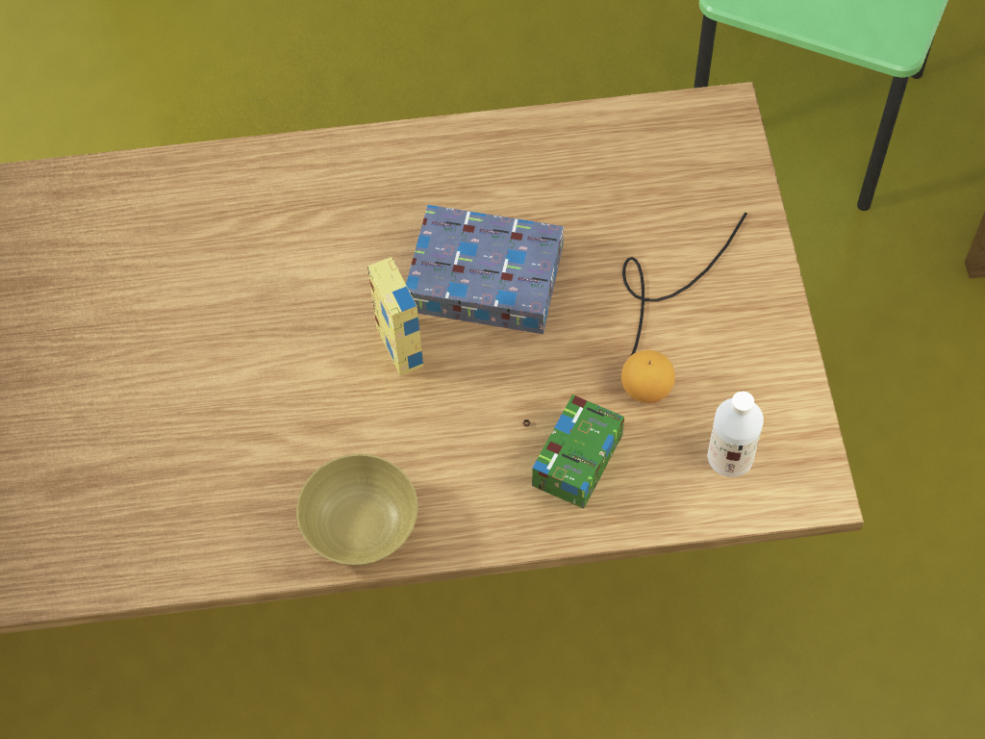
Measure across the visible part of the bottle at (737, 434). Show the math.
Physical size ≈ 6.4 cm
Opposite edges: (713, 429), (758, 439)
Size in pixels = √((758 - 713)² + (439 - 429)²) = 46 px
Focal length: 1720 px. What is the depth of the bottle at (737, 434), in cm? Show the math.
Distance from the camera = focal length · physical size / size in pixels = 1720 · 6.4 / 46 = 239.3 cm
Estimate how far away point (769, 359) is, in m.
2.598
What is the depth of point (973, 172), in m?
3.631
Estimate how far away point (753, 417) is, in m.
2.391
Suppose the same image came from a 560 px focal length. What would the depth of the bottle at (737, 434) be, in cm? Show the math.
Distance from the camera = focal length · physical size / size in pixels = 560 · 6.4 / 46 = 77.9 cm
